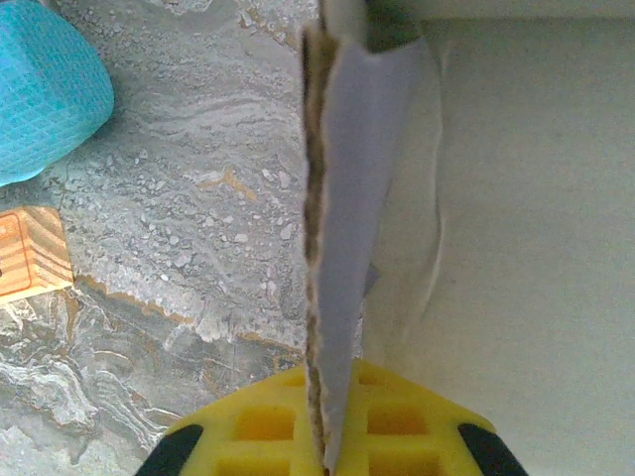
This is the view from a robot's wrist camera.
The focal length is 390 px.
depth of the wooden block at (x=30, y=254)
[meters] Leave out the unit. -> 0.129
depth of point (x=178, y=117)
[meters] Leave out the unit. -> 0.133
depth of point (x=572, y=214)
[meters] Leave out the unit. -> 0.110
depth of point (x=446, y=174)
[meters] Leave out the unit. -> 0.116
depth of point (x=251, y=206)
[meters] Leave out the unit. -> 0.128
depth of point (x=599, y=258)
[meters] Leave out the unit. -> 0.108
